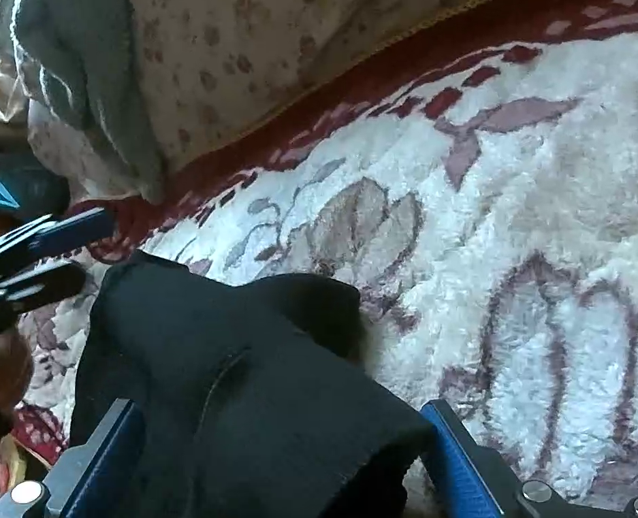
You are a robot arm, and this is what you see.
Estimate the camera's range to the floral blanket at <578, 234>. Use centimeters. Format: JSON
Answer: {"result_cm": 12.4}
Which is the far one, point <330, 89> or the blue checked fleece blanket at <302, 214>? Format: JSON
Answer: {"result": null}
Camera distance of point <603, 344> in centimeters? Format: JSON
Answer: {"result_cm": 10.1}
